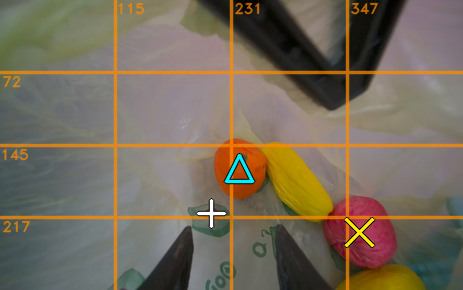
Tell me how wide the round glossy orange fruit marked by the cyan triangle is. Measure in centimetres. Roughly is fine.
7 centimeters
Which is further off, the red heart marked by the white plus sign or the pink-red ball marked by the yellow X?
the red heart
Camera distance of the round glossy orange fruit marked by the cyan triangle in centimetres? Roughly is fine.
20 centimeters
